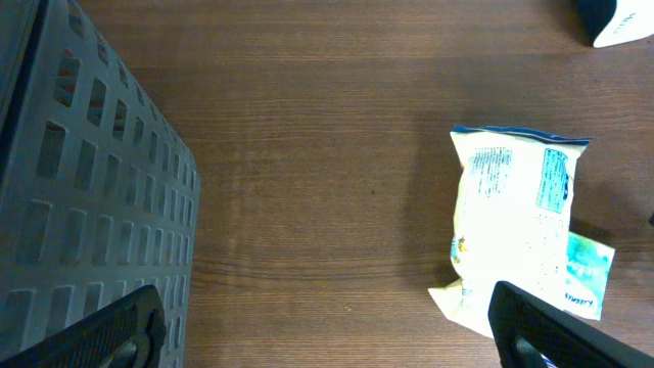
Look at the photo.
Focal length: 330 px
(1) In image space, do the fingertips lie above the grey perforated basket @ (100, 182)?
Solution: No.
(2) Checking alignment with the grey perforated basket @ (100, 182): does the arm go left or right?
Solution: The grey perforated basket @ (100, 182)? left.
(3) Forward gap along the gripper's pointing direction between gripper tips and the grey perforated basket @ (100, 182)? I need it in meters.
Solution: Estimated 0.094m.
